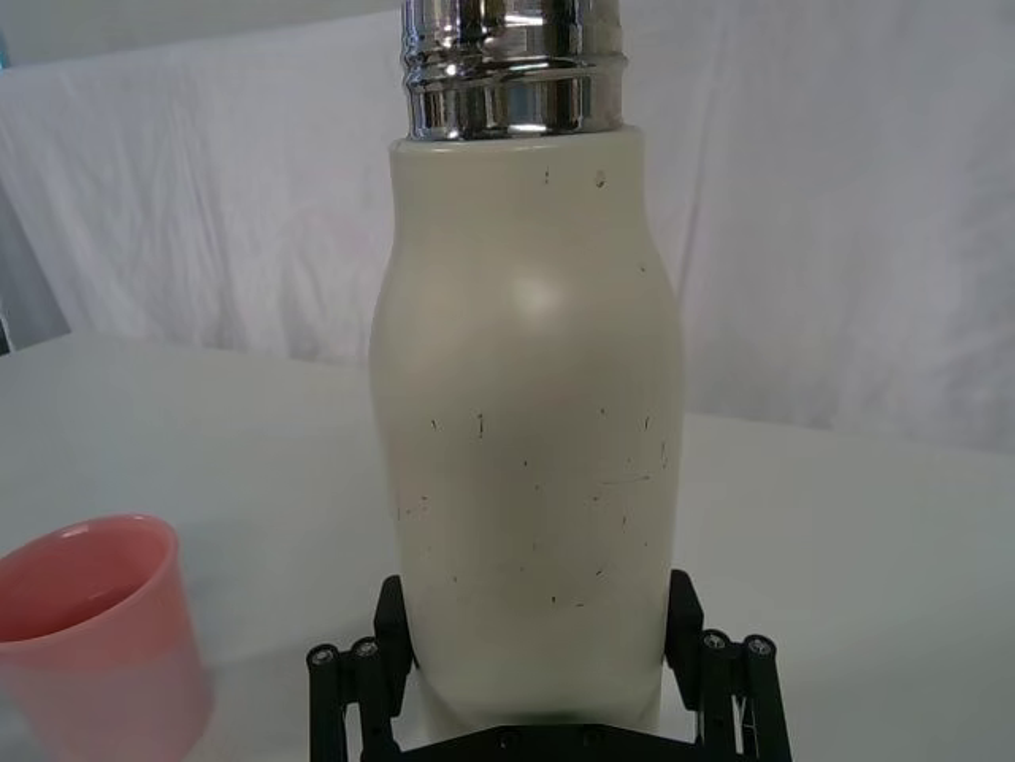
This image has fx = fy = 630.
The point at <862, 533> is 0.0 cm above the table.
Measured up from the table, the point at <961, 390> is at 2.1 cm.
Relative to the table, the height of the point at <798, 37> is 26.0 cm.
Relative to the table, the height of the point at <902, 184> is 16.6 cm.
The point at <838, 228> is 13.6 cm above the table.
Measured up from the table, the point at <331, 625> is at 0.0 cm.
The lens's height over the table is 22.3 cm.
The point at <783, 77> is 23.7 cm above the table.
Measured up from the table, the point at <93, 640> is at 7.7 cm.
